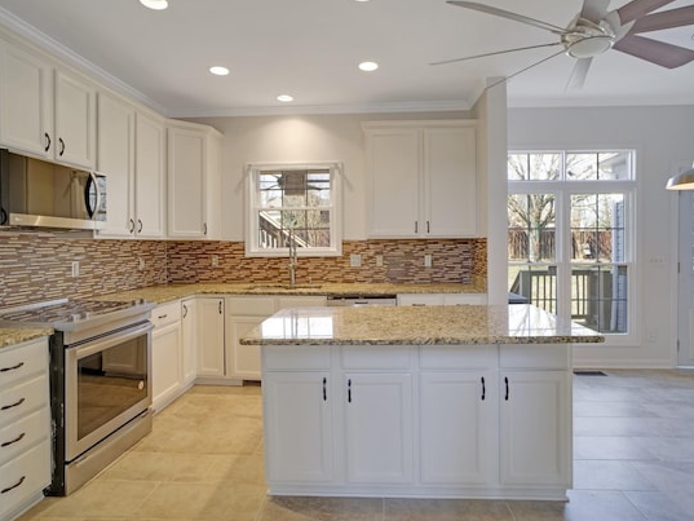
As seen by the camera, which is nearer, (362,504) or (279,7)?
(362,504)

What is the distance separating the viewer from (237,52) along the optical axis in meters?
3.16

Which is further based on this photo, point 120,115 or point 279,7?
point 120,115

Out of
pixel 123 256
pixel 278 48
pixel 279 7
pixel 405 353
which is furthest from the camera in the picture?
pixel 123 256

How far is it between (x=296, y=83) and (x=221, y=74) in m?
0.62

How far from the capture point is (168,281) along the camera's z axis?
464cm

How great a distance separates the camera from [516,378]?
2090 millimetres

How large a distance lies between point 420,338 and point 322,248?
105 inches

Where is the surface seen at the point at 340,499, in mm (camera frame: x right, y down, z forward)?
(-32, 1177, 2178)

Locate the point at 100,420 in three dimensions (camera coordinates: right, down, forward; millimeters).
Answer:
(-1390, 902, 2499)

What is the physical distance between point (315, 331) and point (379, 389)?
0.42 metres

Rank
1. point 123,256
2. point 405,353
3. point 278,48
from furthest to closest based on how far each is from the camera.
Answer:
point 123,256, point 278,48, point 405,353

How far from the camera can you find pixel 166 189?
4.04 m

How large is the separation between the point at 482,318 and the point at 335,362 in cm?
84

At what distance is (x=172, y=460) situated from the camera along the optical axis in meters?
2.66

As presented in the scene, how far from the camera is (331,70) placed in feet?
11.5

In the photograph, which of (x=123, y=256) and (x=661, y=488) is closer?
(x=661, y=488)

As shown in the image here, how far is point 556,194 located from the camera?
4533mm

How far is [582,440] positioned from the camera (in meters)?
2.87

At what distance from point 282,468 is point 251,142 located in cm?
329

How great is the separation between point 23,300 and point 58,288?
33 centimetres

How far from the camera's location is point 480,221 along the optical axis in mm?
4029

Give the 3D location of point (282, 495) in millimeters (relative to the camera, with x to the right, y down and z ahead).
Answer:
(-323, 1177, 2215)
